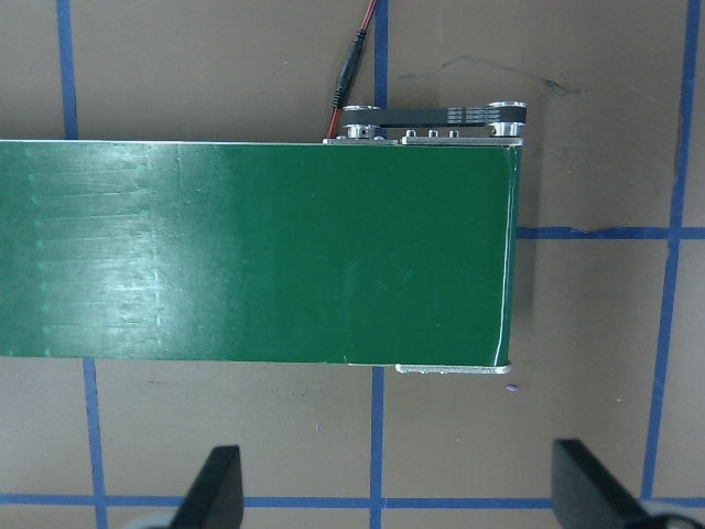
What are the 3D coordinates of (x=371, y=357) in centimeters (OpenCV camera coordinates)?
(1.0, 6.6, 35.7)

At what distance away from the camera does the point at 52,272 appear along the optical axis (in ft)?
1.153

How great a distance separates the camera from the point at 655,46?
0.388m

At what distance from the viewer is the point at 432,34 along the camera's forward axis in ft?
1.271

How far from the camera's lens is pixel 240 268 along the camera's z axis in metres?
0.351

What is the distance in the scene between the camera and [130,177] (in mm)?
342

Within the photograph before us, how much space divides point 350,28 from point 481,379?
0.302 metres

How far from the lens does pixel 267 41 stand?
0.389 metres

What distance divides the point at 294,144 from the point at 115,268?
0.494 ft

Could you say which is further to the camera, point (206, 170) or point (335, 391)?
point (335, 391)

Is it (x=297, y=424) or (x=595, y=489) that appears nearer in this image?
(x=595, y=489)

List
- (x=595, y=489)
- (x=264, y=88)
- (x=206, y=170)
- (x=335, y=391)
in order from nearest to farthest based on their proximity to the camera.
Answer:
(x=595, y=489), (x=206, y=170), (x=264, y=88), (x=335, y=391)

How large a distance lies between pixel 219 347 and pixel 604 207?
31.6 centimetres

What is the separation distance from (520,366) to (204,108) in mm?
332

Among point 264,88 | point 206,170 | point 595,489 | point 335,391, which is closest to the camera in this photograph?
point 595,489

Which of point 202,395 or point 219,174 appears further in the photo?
point 202,395

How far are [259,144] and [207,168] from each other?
0.038 meters

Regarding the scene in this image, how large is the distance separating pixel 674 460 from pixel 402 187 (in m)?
0.349

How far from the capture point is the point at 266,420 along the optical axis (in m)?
0.439

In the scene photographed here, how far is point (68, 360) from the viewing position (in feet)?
1.415

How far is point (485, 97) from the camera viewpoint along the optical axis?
1.296 ft

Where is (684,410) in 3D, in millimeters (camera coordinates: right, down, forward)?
(282, 126, 436)

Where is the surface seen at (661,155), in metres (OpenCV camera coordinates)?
(0.240, -0.085, 0.401)
